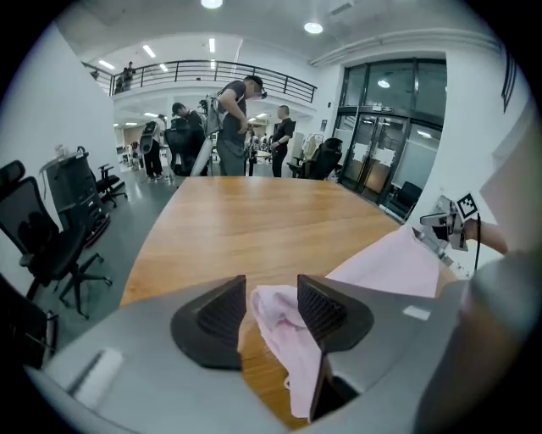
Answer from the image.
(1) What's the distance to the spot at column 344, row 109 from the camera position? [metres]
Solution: 3.37 meters
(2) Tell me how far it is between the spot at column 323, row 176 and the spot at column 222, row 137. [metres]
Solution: 1.28 meters
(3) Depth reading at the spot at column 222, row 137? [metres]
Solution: 1.05 meters
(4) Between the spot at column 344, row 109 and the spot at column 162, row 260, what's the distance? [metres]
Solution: 5.73 meters
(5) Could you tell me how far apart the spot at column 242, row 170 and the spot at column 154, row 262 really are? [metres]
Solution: 1.21 meters
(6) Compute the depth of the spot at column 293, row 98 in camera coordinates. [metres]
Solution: 3.80 meters
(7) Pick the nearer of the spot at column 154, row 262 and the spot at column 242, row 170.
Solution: the spot at column 154, row 262
